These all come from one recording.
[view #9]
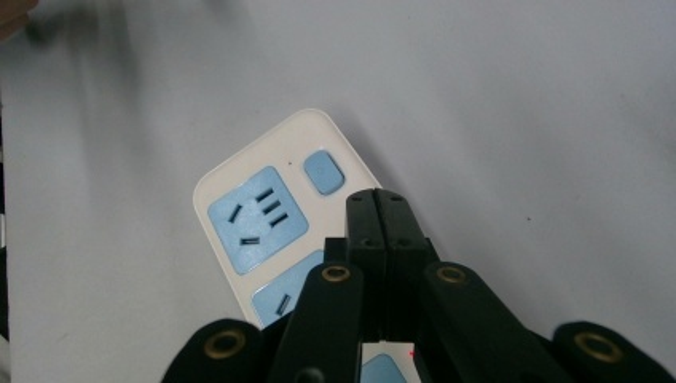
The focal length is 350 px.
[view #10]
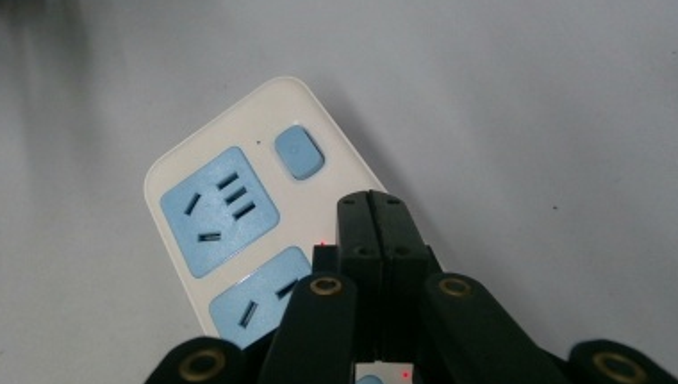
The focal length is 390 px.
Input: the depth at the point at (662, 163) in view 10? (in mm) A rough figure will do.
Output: approx. 130 millimeters
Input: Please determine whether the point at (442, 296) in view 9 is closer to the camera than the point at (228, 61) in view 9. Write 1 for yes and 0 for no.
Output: 1
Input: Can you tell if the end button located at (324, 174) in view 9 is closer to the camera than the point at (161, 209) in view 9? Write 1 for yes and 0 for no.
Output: 1
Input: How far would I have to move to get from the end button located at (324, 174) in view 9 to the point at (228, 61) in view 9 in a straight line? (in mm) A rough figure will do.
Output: approx. 117 millimeters
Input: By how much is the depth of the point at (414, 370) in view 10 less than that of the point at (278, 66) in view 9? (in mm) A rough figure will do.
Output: 124 millimeters
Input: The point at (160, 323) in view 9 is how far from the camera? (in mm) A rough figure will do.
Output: approx. 167 millimeters
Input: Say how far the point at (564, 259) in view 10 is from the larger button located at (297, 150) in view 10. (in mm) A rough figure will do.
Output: approx. 94 millimeters
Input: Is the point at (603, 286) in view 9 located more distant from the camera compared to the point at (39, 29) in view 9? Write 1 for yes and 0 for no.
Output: 0
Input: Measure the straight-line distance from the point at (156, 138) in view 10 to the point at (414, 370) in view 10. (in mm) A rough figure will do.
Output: approx. 157 millimeters
